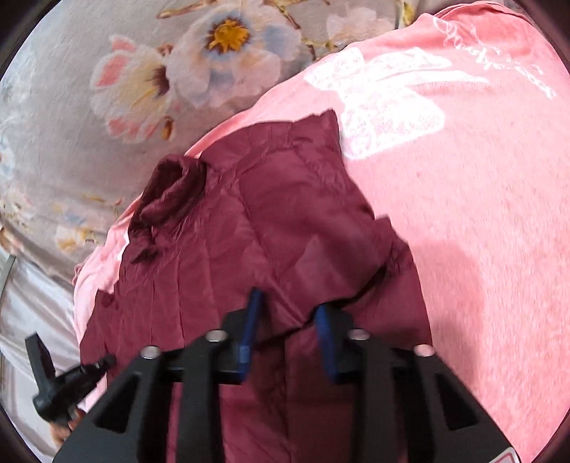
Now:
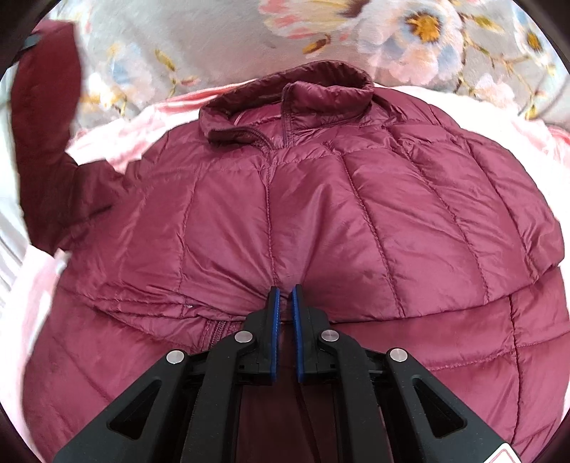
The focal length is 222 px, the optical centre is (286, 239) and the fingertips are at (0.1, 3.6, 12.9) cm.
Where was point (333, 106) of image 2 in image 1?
[175, 204]
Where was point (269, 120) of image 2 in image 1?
[158, 233]
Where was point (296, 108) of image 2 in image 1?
[157, 222]
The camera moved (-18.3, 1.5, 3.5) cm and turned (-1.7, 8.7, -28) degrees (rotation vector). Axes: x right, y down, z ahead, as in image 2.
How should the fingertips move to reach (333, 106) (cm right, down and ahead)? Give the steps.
Match in image 1: (175, 204)
Lens distortion: too large to triangulate
Depth ≈ 18.9 cm
Right of the camera ≈ 4.7 cm
Down from the camera ≈ -13.3 cm
Offset = (right, down, depth) − fingertips = (4.7, -13.3, 18.9) − (0.1, 3.6, 12.9) = (4.6, -16.9, 6.0) cm
If I closed now, would that point be between the fingertips? no
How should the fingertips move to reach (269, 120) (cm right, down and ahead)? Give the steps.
Match in image 1: (158, 233)
Lens distortion: too large to triangulate
Depth ≈ 23.4 cm
Right of the camera ≈ -2.0 cm
Down from the camera ≈ -14.0 cm
Offset = (right, down, depth) − fingertips = (-2.0, -14.0, 23.4) − (0.1, 3.6, 12.9) = (-2.1, -17.6, 10.5) cm
If I closed now, would that point be between the fingertips? no
